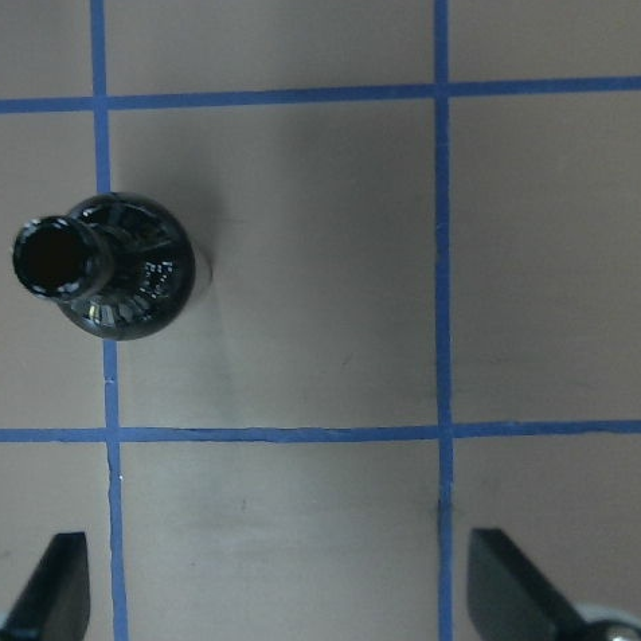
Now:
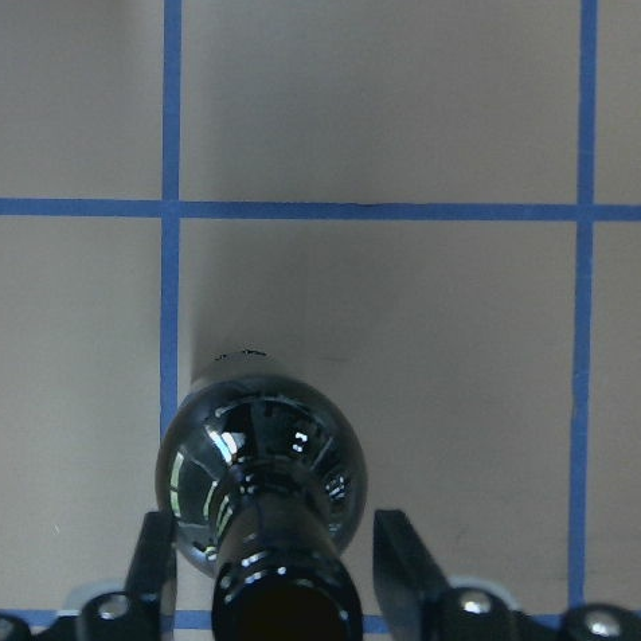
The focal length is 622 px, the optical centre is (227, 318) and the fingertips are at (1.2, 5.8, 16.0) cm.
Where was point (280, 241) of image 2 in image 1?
[189, 125]
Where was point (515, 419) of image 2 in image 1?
[388, 266]
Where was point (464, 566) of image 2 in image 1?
[349, 388]
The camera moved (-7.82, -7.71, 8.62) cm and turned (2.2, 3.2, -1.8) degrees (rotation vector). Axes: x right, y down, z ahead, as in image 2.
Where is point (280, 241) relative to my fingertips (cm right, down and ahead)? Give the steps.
In image 1: (189, 125)
Lens distortion: small
Corrected for the turn = (189, 125) rotated by (-2.2, -3.2, 1.8) degrees = (160, 148)
Shift in x = 160 - 280 = -120 px
Pixels from centre = 160 - 227 = -67 px
Depth = (focal length · move right - pixels from centre · move ahead) / shift = (622 · (-7.82) - (-67) · 8.62) / (-120) = (-4864.04 - (-577.54)) / (-120) = -4286.5 / (-120) = 35.7 cm
Right of the camera = (x - centre x) · depth / focal length = (280 - 227) · 35.7 / 622 = 3.0 cm
Down from the camera = (y - centre y) · depth / focal length = (241 - 318) · 35.7 / 622 = -4.4 cm
Offset = (right, down, depth) - fingertips = (3.0, -4.4, 35.7) - (1.2, 5.8, 16.0) = (1.8, -10.2, 19.7) cm
Between the fingers? no
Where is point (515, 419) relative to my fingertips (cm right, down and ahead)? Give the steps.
In image 1: (388, 266)
Lens distortion: small
Corrected for the turn = (388, 266) rotated by (-2.2, -3.2, 1.8) degrees = (352, 295)
Shift in x = 352 - 515 = -163 px
Pixels from centre = 352 - 227 = 125 px
Depth = (focal length · move right - pixels from centre · move ahead) / shift = (622 · (-7.82) - 125 · 8.62) / (-163) = (-4864.04 - 1077.5) / (-163) = -5941.54 / (-163) = 36.5 cm
Right of the camera = (x - centre x) · depth / focal length = (515 - 227) · 36.5 / 622 = 16.9 cm
Down from the camera = (y - centre y) · depth / focal length = (419 - 318) · 36.5 / 622 = 5.9 cm
Offset = (right, down, depth) - fingertips = (16.9, 5.9, 36.5) - (1.2, 5.8, 16.0) = (15.7, 0.1, 20.5) cm
Between the fingers? no
